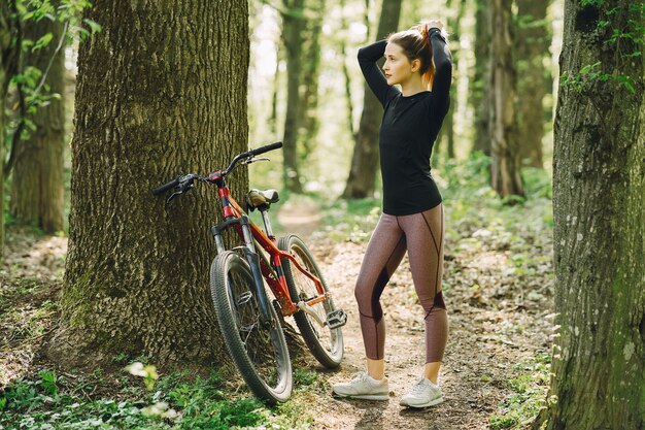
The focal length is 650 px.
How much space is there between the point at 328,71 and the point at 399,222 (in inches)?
1357

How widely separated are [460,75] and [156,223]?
18.8 meters

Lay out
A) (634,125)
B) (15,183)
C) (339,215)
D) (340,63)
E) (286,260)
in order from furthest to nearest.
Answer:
(340,63), (339,215), (15,183), (286,260), (634,125)

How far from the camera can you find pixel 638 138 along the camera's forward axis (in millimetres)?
3430

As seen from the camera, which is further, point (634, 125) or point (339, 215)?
point (339, 215)

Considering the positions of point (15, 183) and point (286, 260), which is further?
point (15, 183)

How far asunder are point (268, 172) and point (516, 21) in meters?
18.7

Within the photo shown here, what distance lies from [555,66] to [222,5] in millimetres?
21199

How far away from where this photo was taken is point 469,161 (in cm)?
1417

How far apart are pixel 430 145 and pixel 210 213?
1.57 meters

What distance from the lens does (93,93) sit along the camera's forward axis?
4359 mm

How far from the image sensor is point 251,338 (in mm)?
4598

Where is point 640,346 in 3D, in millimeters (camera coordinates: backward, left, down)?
(-3504, -1719, 713)

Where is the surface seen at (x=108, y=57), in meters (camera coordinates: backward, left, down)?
(-4.31, 1.42, -1.05)

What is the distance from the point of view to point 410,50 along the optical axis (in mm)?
4211

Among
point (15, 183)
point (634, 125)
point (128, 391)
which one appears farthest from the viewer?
point (15, 183)

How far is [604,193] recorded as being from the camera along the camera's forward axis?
340 cm

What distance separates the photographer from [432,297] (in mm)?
4340

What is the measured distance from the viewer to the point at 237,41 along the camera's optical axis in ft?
15.3

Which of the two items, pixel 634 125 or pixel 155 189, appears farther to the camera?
pixel 155 189

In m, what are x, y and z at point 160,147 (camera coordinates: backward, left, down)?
(-4.34, 1.09, -0.45)

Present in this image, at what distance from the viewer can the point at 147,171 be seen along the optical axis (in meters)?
4.35

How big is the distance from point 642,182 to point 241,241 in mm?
2643
